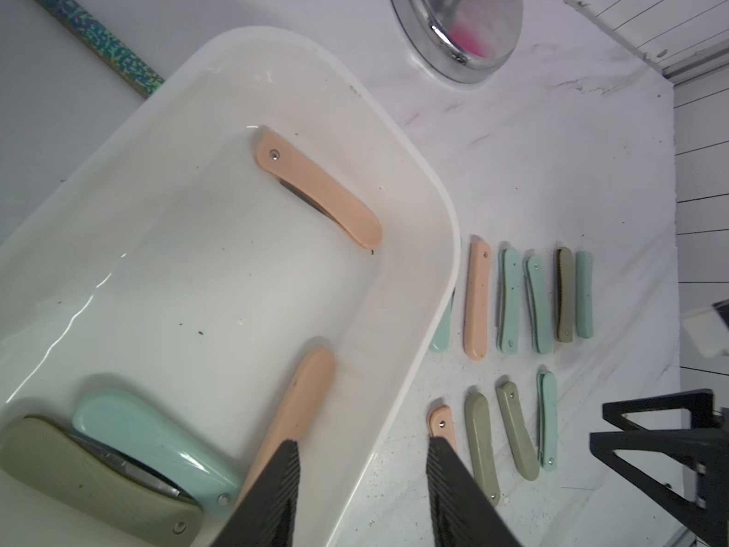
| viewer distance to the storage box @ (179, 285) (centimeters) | 16.5 |
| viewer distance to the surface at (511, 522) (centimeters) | 32.4 |
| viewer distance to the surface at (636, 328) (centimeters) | 48.9 |
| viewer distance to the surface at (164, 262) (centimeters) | 16.1 |
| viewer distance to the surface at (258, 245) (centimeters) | 18.9 |
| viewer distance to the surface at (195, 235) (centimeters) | 17.0 |
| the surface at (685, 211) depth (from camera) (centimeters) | 59.7 |
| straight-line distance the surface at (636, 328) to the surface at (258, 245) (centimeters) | 56.7 |
